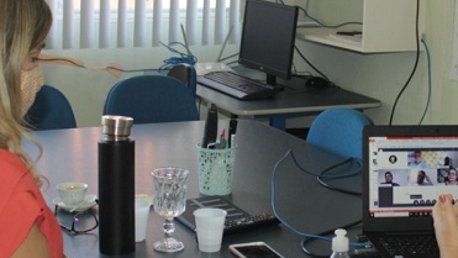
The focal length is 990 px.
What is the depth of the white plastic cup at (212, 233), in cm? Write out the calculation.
Endpoints: (210, 207), (210, 253)
True size ≈ 10.4 cm
Apparent size = 253 - 207 = 46 px
Distance = focal length · true size / apparent size = 990 · 10.4 / 46 = 223.8 cm
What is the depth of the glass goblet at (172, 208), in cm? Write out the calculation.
Endpoints: (170, 167), (170, 253)
True size ≈ 20.3 cm
Apparent size = 253 - 167 = 86 px
Distance = focal length · true size / apparent size = 990 · 20.3 / 86 = 233.7 cm
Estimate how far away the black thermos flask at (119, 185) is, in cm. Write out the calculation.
Endpoints: (116, 115), (116, 255)
True size ≈ 31.1 cm
Apparent size = 255 - 115 = 140 px
Distance = focal length · true size / apparent size = 990 · 31.1 / 140 = 219.9 cm
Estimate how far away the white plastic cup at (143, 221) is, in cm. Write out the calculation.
Endpoints: (143, 194), (142, 242)
True size ≈ 11.1 cm
Apparent size = √((143 - 142)² + (242 - 194)²) = 48 px
Distance = focal length · true size / apparent size = 990 · 11.1 / 48 = 228.9 cm
